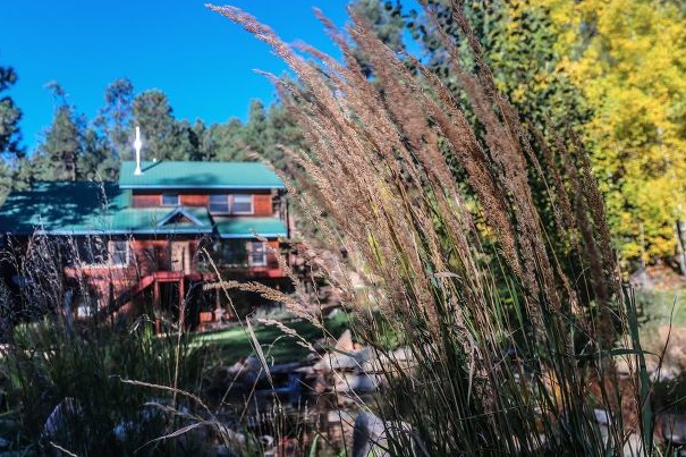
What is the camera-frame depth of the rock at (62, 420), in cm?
298.0
